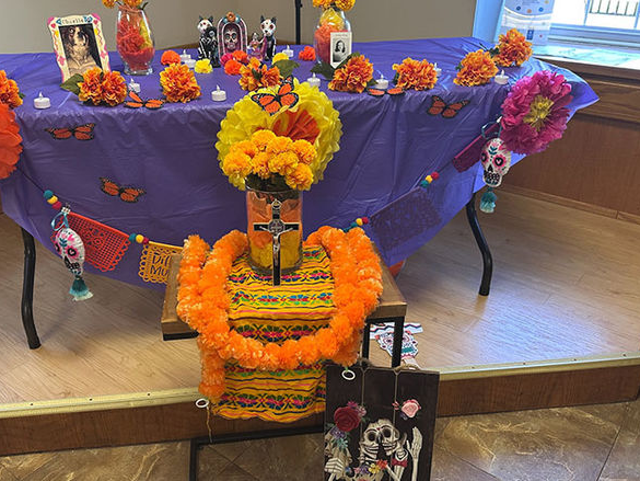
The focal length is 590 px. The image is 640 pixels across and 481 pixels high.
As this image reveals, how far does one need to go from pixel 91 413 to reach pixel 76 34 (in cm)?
116

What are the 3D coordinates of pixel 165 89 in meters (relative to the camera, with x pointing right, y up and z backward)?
(-0.45, 0.44, -1.71)

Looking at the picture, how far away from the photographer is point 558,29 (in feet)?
10.6

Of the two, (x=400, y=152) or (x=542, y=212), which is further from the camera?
(x=542, y=212)

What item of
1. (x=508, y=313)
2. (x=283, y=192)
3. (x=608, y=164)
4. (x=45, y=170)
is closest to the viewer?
(x=283, y=192)

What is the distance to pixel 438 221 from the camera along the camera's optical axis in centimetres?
208

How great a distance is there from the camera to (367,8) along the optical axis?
3.37 m

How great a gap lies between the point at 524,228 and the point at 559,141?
506mm

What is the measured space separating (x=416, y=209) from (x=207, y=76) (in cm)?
86

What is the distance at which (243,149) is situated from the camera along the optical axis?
4.16ft

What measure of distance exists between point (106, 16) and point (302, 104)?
235 centimetres

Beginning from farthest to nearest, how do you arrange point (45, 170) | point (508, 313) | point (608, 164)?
point (608, 164)
point (508, 313)
point (45, 170)

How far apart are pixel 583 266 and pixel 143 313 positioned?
69.0 inches

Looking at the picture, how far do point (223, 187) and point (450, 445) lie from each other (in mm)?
1037

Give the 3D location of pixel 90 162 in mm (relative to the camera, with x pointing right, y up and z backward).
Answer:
(-673, 227, -1701)

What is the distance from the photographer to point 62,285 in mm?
2265

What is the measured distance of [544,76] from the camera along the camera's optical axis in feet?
6.01

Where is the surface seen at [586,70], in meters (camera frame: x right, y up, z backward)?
(1.21, 0.77, -2.74)

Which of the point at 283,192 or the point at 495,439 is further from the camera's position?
the point at 495,439

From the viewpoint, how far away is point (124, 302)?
2184 millimetres

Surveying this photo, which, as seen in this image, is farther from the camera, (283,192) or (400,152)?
(400,152)

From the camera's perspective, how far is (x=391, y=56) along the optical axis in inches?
92.7

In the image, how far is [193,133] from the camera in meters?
1.72
